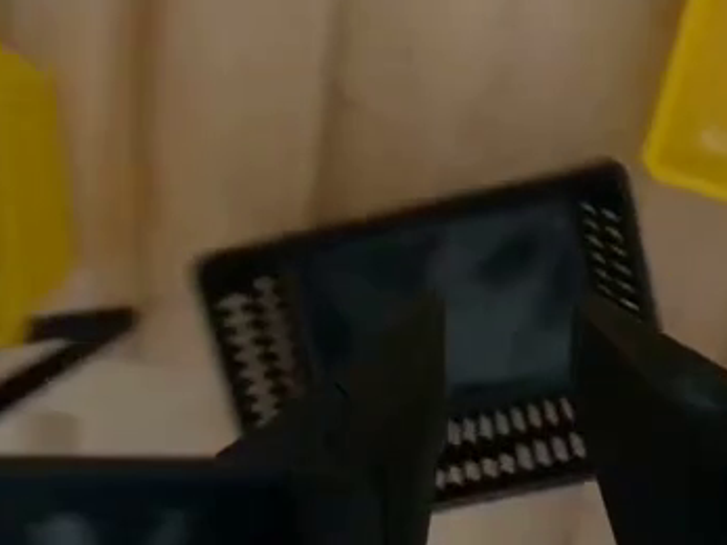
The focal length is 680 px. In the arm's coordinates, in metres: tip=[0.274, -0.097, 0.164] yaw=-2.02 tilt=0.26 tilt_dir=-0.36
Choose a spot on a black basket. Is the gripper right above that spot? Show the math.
Black basket: pixel (514, 453)
Where the gripper would land: (491, 218)
Gap right in the picture ~ 0.009 m
Gap up in the picture ~ -0.093 m
Picture right, in the arm's axes = (cos(yaw), sin(yaw)) = (cos(-2.02), sin(-2.02)) = (-0.434, -0.901)
Picture up, in the arm's axes = (-sin(yaw), cos(yaw)) = (0.901, -0.434)
Move = gap right * picture right + gap up * picture up = 0.009 * (-0.434, -0.901) + (-0.093) * (0.901, -0.434) = (-0.088, 0.032) m
Target = tip + move = (0.274, -0.097) + (-0.088, 0.032) = (0.186, -0.065) m
Length of the move = sqrt((-0.088)**2 + 0.032**2) = 0.094 m
Lined up (within 0.02 m)? 0.094 >= 0.02, so no
